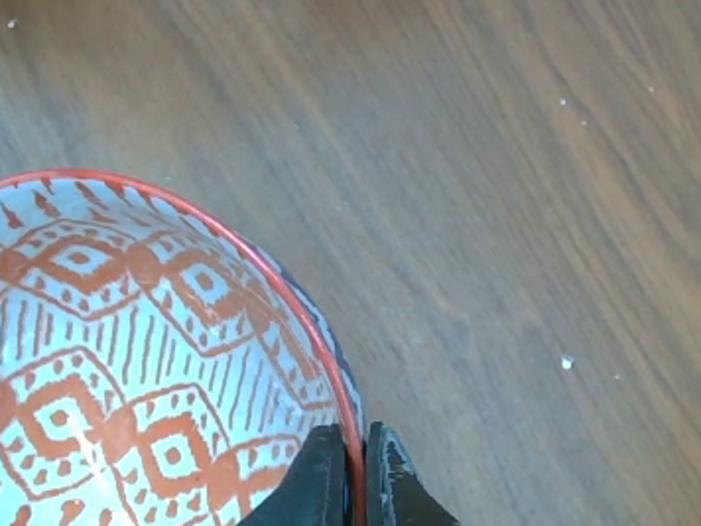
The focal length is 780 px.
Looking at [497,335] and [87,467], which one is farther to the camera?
[497,335]

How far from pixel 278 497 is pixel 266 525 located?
0.034 ft

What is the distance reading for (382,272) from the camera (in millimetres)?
305

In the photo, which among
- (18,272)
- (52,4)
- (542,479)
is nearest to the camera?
(18,272)

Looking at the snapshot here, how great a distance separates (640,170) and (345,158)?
120 millimetres

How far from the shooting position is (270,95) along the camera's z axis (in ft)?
1.031

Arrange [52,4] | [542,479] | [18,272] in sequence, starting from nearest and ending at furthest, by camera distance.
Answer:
[18,272] → [542,479] → [52,4]

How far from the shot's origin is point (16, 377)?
7.17 inches

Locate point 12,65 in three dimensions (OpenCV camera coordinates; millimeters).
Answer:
(-131, -75, 311)

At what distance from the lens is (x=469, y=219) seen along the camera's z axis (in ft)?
1.018

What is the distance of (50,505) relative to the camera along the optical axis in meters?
0.183

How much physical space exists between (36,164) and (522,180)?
7.47 inches

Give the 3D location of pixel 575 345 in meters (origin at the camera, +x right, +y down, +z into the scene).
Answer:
(0.089, 0.033, 0.304)

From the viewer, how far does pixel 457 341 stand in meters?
0.302

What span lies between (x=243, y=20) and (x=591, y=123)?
0.477 ft

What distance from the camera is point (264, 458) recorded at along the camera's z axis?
0.591 ft

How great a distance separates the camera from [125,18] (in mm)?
316

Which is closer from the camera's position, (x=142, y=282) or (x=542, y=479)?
(x=142, y=282)

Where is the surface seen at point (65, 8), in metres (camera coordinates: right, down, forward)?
(-0.111, -0.098, 0.316)

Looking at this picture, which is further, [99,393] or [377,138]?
[377,138]

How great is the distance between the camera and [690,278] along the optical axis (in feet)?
1.021

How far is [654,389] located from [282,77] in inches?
7.58

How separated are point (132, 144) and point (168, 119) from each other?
17 millimetres
